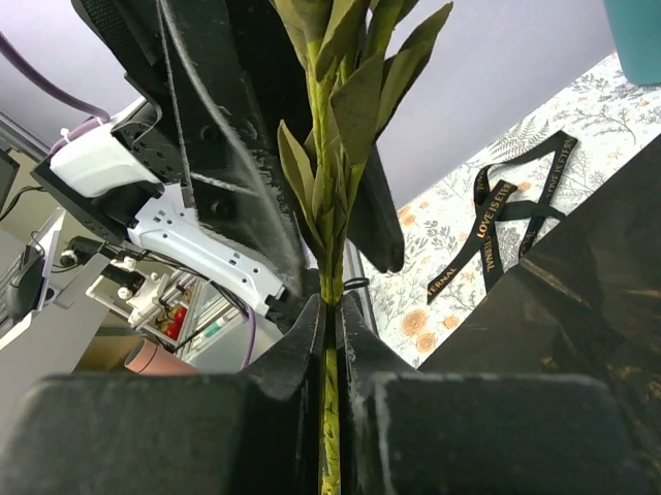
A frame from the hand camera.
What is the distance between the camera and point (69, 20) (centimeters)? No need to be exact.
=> 62 centimeters
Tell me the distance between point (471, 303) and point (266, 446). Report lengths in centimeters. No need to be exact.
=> 48 centimeters
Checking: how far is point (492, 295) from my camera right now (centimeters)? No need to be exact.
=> 45 centimeters
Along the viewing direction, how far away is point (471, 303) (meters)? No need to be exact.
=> 0.49 meters
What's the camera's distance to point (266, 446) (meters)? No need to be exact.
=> 0.04 meters
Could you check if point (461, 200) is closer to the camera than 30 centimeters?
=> no
